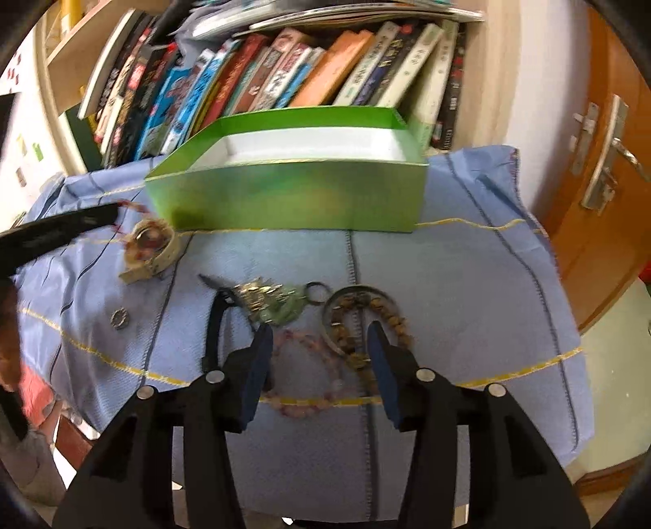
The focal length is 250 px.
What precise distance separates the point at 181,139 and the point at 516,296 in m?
0.523

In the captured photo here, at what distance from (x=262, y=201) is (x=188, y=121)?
0.275m

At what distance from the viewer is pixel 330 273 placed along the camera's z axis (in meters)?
0.200

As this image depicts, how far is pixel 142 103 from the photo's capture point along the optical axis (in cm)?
26.7

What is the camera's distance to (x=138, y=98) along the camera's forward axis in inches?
9.79

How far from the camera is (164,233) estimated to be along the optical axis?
21.8 cm

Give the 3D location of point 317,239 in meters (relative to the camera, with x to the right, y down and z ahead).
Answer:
(-0.004, -0.023, 0.227)

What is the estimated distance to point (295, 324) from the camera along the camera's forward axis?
0.564ft

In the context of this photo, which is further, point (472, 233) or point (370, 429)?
point (472, 233)

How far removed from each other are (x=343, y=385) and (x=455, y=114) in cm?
40.5

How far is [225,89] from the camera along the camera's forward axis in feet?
0.959

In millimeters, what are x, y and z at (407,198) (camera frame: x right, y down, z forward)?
(71, -55, 196)

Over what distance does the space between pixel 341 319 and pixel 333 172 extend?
11.1 cm

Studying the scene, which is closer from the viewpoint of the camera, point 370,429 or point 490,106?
point 370,429

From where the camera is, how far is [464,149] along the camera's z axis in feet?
0.930

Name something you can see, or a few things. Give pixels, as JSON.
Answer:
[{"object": "dark ring", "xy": [315, 291]}, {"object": "black band", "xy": [213, 321]}, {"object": "red bead bracelet", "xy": [136, 207]}, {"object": "cream bracelet", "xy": [157, 254]}, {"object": "pink bead bracelet", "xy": [309, 374]}, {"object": "door", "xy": [602, 170]}]

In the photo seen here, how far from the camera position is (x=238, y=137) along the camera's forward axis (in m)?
0.355

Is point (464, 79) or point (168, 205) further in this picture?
point (464, 79)
